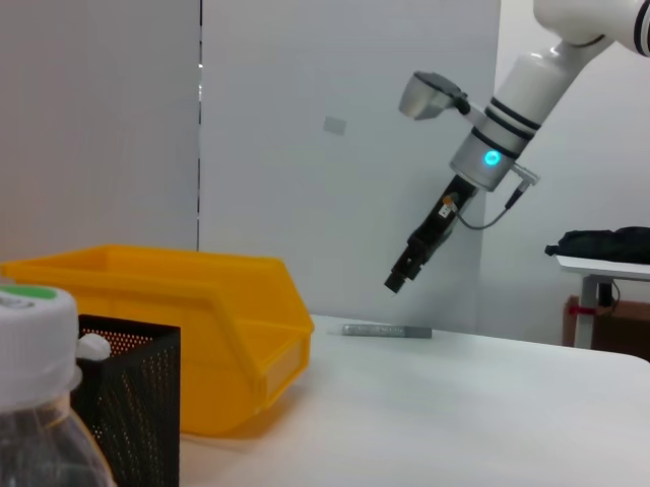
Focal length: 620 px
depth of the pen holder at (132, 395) 322 mm
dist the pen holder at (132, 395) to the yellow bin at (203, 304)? 125 mm
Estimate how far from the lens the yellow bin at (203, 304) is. 441 mm
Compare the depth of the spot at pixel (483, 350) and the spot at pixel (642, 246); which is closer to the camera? the spot at pixel (483, 350)
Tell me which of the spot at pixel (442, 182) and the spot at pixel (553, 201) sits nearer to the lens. the spot at pixel (442, 182)
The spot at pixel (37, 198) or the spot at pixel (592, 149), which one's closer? the spot at pixel (37, 198)
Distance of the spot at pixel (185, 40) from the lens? 862 mm
